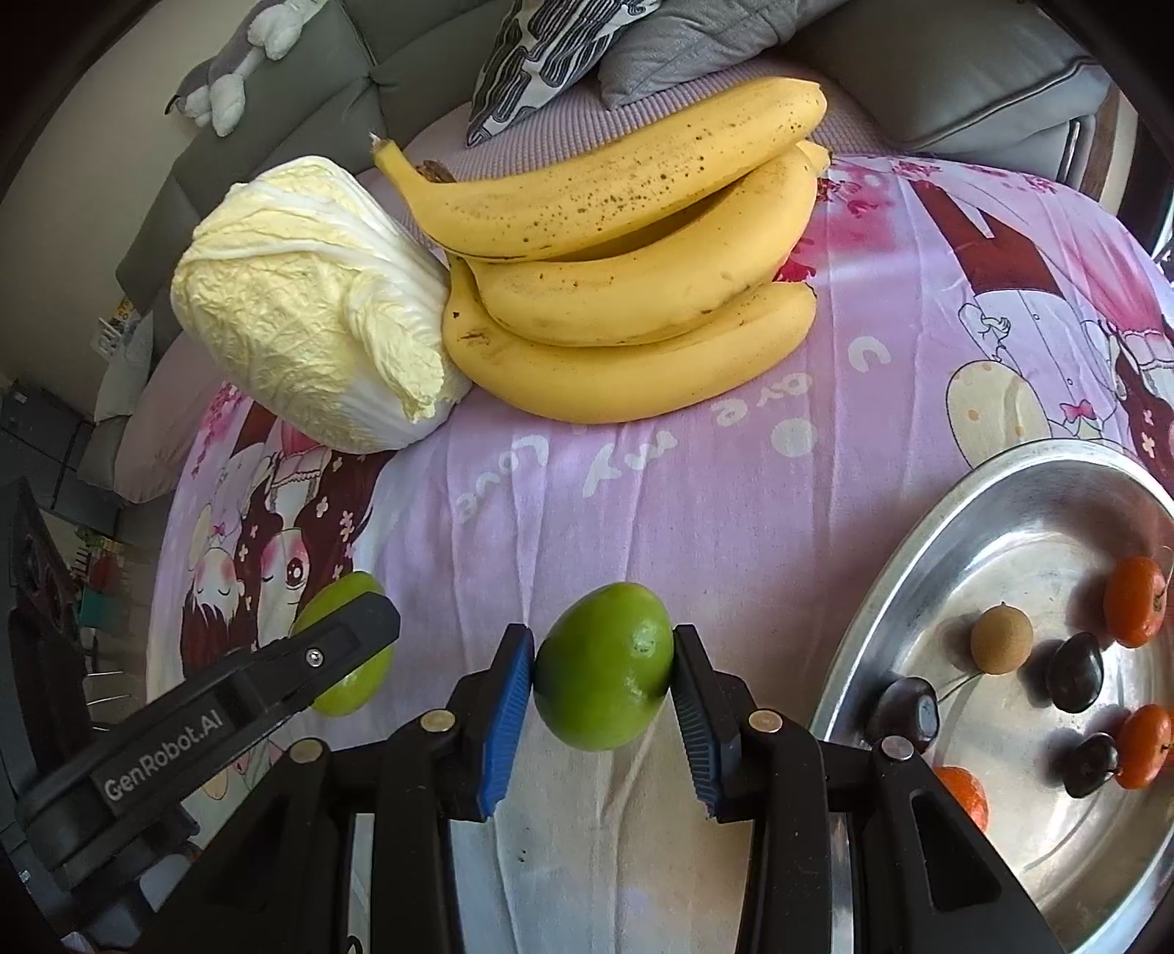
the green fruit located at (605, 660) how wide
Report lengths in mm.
I'd estimate 35 millimeters.
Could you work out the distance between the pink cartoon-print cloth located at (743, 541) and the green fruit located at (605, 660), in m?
Around 0.084 meters, point to point.
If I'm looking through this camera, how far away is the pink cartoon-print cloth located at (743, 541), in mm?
Somewhere near 164 millimeters.
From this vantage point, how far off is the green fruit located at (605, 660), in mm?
Close to 104 millimeters.
